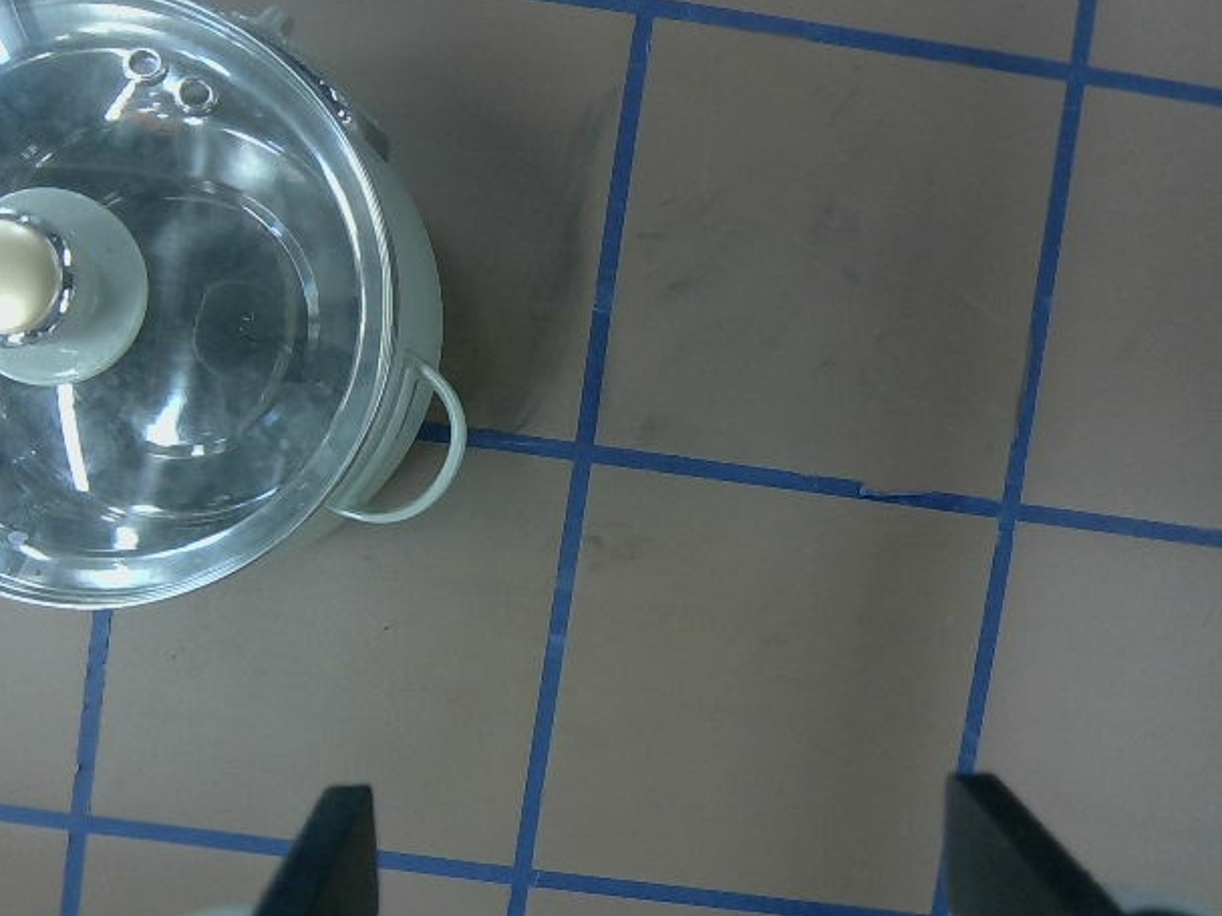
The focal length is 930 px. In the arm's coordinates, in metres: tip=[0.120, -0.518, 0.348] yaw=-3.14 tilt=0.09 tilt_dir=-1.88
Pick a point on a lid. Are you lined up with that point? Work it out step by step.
Lid: at (164, 323)
Spot straight below the gripper: (590, 557)
Offset right in the picture: about -0.183 m
Offset up in the picture: about 0.114 m
Picture right, in the arm's axes = (cos(yaw), sin(yaw)) = (cos(-3.14), sin(-3.14)) = (-1.000, -0.002)
Picture up, in the arm's axes = (-sin(yaw), cos(yaw)) = (0.002, -1.000)
Move = offset right * picture right + offset up * picture up = -0.183 * (-1.000, -0.002) + 0.114 * (0.002, -1.000) = (0.183, -0.114) m
Goal = tip + move = (0.120, -0.518) + (0.183, -0.114) = (0.303, -0.632) m
Distance to move = sqrt(0.183^2 + (-0.114)^2) = 0.216 m
Lined up (within 0.02 m)? 0.216 >= 0.02, so no
